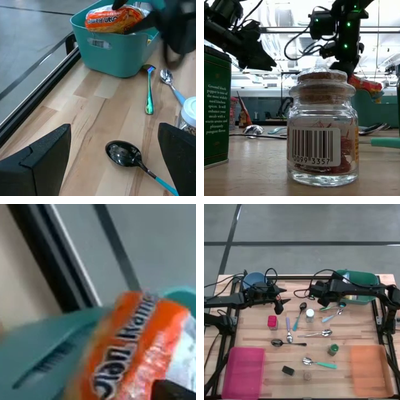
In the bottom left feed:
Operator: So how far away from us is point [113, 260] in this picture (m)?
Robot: It's 1.810 m away.
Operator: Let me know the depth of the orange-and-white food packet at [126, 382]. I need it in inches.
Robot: Looks like 4.6 in.
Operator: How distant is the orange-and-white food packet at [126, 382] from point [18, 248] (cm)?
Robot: That's roughly 19.8 cm.
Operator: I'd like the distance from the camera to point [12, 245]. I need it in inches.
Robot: 11.4 in, roughly.
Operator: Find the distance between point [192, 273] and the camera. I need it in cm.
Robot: Point [192, 273] sits about 231.1 cm away.
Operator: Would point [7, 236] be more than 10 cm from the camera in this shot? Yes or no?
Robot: Yes.
